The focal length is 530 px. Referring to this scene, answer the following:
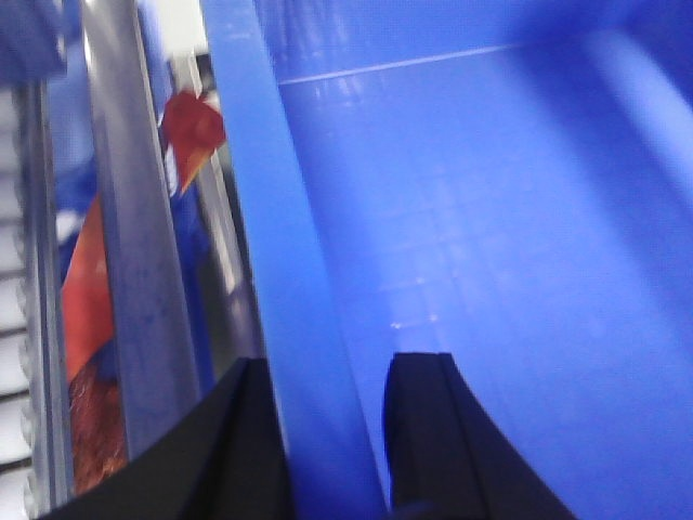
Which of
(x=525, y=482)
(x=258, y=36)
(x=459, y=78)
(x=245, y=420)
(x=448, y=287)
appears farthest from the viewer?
(x=459, y=78)

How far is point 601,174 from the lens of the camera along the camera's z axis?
0.323 meters

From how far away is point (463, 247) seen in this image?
292 mm

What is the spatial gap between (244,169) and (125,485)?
95 mm

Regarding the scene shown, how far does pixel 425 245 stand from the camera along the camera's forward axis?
11.54 inches

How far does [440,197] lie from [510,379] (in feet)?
0.352

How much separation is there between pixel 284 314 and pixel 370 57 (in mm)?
268

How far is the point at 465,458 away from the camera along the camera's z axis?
0.260 feet

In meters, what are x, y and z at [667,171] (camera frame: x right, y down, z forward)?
(0.205, -0.040, 0.332)

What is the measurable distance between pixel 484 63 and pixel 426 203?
12.2cm

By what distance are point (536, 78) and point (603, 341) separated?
7.06 inches

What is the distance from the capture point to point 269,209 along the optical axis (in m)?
0.143

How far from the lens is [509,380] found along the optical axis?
0.820 ft

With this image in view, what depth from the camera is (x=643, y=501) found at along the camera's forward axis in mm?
241

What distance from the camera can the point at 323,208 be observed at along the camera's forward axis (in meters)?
0.302

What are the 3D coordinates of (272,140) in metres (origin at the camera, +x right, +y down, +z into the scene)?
(-0.019, -0.029, 0.160)

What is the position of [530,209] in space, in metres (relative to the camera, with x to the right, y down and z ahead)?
(0.111, -0.015, 0.304)

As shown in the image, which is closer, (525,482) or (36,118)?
(525,482)

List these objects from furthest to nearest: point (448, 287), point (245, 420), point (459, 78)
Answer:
point (459, 78) > point (448, 287) > point (245, 420)

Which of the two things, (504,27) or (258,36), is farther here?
(504,27)

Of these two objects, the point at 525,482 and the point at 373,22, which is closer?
the point at 525,482

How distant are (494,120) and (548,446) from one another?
0.618 ft

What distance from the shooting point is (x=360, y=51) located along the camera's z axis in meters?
0.346
